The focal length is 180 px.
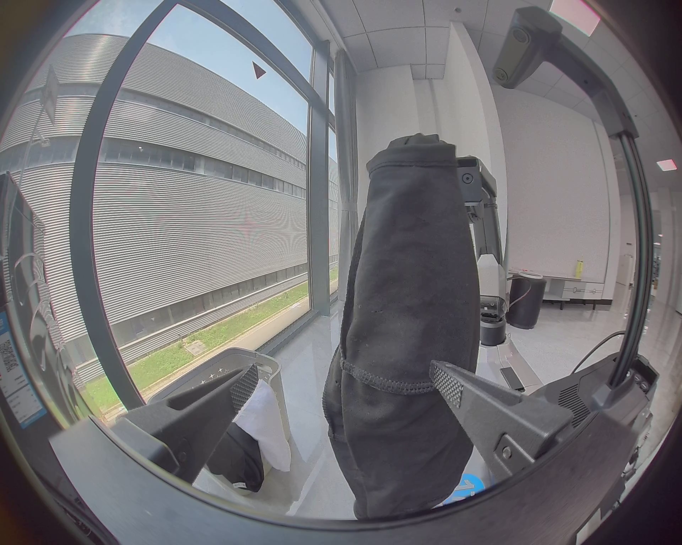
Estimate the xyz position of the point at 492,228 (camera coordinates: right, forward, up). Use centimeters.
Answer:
(36.3, 35.3, 10.5)

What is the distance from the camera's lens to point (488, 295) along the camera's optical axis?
1.218 feet

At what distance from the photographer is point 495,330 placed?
14.38 inches

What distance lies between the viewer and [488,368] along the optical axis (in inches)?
13.34

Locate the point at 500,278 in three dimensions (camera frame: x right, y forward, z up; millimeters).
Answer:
(383, 352, -14)

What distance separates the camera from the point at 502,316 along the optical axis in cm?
36.1

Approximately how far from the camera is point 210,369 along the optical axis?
1.426 ft

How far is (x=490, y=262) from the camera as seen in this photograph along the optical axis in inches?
14.34

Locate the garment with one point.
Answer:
(407, 320)

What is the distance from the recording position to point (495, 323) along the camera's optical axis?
0.367m

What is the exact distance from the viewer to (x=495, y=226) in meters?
0.347
